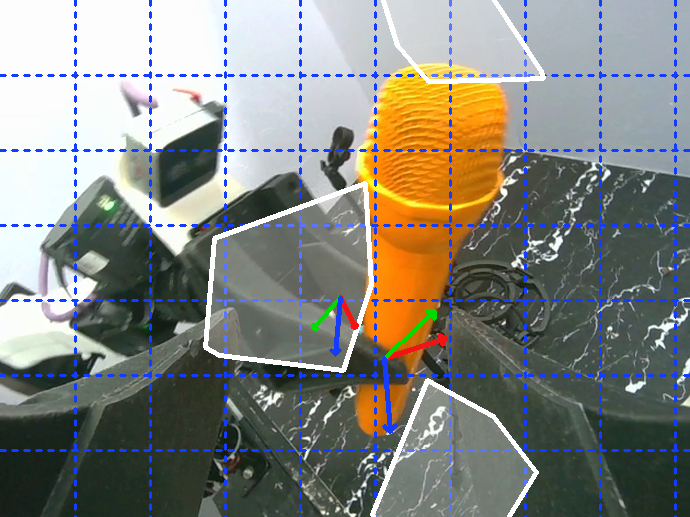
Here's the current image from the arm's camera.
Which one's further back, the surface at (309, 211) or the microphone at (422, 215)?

the surface at (309, 211)

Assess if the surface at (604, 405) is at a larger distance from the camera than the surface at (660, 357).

no

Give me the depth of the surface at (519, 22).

approx. 65.1 cm

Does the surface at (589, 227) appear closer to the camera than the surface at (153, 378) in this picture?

no

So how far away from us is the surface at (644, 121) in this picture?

approx. 63.6 cm

